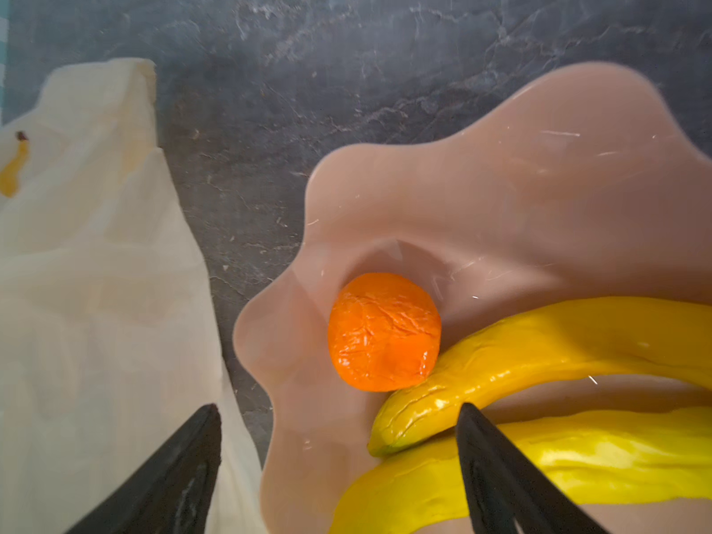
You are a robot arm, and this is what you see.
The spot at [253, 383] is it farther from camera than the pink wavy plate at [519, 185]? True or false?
true
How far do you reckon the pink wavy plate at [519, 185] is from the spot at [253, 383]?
9.1 in
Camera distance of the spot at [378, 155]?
5.2 in
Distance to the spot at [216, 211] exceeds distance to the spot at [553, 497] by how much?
7.3 in
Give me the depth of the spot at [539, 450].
5.5 in
